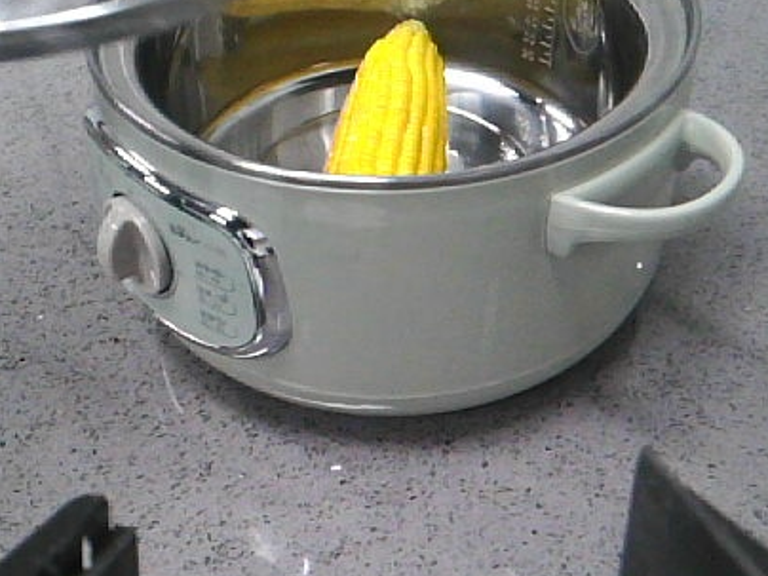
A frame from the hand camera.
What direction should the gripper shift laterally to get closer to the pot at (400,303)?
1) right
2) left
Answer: 1
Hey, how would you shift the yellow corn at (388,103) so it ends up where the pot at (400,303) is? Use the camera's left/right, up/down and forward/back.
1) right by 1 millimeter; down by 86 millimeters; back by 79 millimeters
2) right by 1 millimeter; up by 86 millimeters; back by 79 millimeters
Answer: 1
